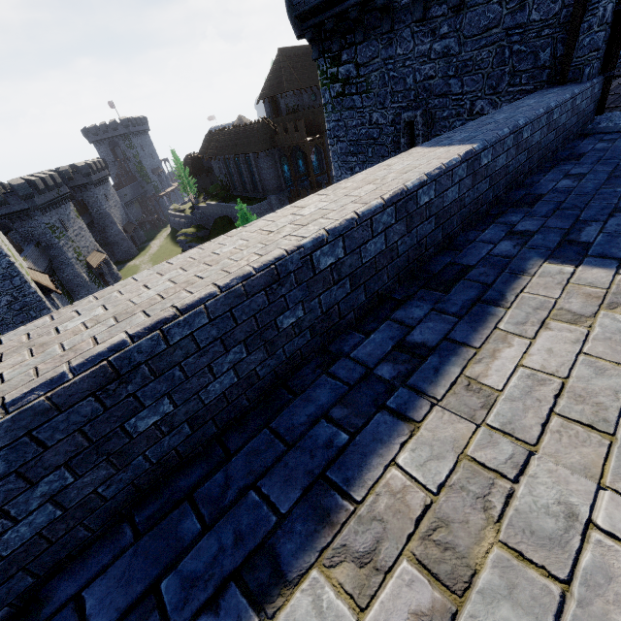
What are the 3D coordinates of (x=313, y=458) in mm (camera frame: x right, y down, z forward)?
(22, 937, 1966)

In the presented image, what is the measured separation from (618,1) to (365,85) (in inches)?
247

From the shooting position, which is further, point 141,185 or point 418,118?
point 141,185

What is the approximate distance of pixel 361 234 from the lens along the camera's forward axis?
271 cm

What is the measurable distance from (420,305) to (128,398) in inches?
100

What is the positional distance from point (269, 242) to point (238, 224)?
28.1m

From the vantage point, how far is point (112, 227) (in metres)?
58.5

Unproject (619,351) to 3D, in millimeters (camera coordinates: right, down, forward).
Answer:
(2160, 288, 2170)

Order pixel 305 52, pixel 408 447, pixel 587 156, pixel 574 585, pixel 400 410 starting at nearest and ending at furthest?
pixel 574 585 → pixel 408 447 → pixel 400 410 → pixel 587 156 → pixel 305 52

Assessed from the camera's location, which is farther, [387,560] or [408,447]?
[408,447]

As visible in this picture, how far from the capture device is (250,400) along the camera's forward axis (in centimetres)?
235

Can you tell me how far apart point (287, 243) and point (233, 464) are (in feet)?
5.18

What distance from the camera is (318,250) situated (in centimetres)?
240

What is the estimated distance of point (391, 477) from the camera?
1787mm

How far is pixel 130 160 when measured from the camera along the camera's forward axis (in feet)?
253

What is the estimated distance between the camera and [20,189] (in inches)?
1419

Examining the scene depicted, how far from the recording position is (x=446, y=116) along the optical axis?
9367mm

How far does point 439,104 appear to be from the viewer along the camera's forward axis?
934 centimetres

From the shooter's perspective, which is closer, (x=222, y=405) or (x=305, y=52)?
(x=222, y=405)

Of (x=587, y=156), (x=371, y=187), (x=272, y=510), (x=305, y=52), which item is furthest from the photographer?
(x=305, y=52)

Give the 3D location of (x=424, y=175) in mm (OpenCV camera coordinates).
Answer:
(1175, -1396, 3201)

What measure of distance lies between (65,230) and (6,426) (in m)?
53.8

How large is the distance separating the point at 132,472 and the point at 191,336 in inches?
34.6
